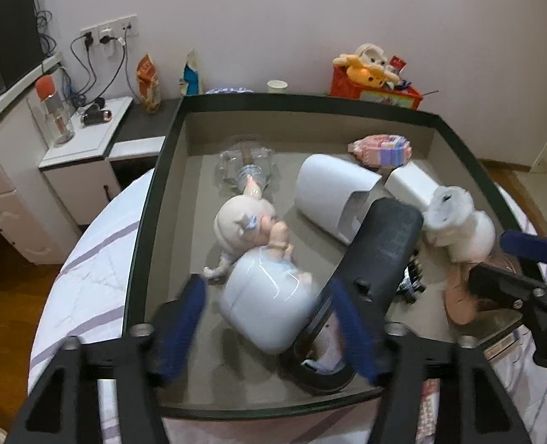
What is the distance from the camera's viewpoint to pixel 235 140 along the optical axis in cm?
24.1

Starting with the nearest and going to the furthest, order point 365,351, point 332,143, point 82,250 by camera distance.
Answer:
1. point 365,351
2. point 82,250
3. point 332,143

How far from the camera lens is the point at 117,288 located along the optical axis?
15.2cm

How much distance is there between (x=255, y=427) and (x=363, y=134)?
0.27m

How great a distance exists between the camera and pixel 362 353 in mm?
71

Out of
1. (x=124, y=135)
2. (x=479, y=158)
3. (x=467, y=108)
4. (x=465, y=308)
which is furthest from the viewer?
(x=479, y=158)

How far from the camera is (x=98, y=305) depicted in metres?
0.14

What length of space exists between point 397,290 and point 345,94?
900 mm

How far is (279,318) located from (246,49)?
3.332ft

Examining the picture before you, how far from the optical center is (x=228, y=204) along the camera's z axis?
0.490 feet

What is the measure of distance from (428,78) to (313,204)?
1.34 meters

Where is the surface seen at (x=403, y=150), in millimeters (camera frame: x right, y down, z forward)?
(121, -65, 211)

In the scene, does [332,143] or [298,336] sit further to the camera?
[332,143]

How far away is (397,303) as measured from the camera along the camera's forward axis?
0.530 ft

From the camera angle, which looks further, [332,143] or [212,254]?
[332,143]

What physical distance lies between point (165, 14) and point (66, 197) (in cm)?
78.2

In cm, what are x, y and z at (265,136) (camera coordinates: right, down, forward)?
(-0.7, -8.4, 24.3)

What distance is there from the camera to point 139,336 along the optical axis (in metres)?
0.07

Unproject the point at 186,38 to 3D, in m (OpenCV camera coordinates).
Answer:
(-0.325, -0.685, 0.749)

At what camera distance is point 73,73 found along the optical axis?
2.256 feet

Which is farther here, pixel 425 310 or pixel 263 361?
pixel 425 310

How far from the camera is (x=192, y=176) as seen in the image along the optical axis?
0.711 ft

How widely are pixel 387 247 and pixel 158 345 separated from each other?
5.98 inches
